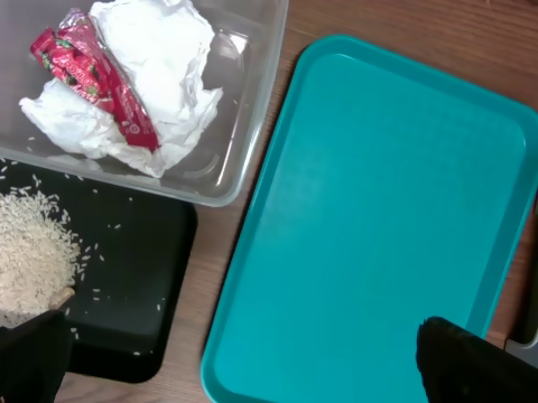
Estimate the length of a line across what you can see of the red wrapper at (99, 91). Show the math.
Physical size ≈ 12.2 cm
Edges: (56, 29), (138, 146)
Apparent size = sqrt((138 - 56)^2 + (146 - 29)^2) = 143 px
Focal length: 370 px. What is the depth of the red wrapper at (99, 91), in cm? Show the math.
Distance from the camera = focal length * physical size / apparent size = 370 * 12.2 / 143 = 31.6 cm
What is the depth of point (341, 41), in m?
0.376
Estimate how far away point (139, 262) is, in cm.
37.3
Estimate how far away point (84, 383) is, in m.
0.377
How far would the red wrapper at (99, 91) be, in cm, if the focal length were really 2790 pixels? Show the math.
Distance from the camera = focal length * physical size / apparent size = 2790 * 12.2 / 143 = 238.0 cm
